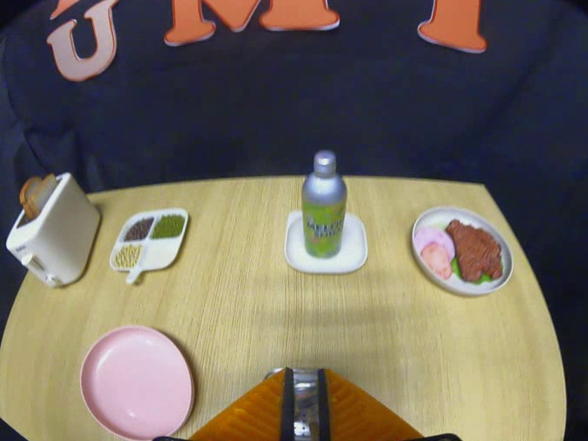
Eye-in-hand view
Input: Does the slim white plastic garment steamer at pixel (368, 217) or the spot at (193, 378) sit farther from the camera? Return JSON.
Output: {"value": null}
